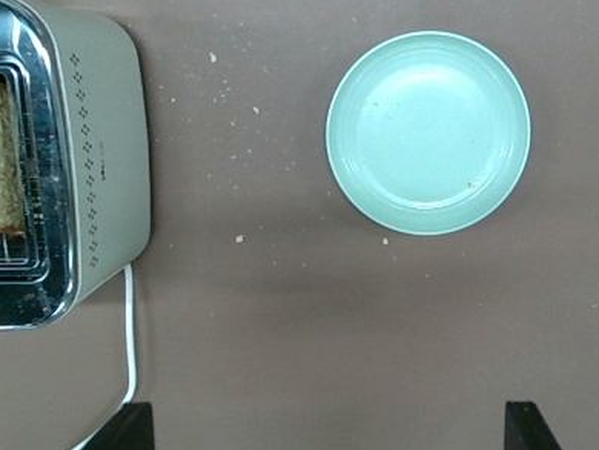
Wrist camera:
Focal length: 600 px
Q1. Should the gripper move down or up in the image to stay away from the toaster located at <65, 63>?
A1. down

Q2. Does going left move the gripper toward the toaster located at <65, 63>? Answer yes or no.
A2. Yes.

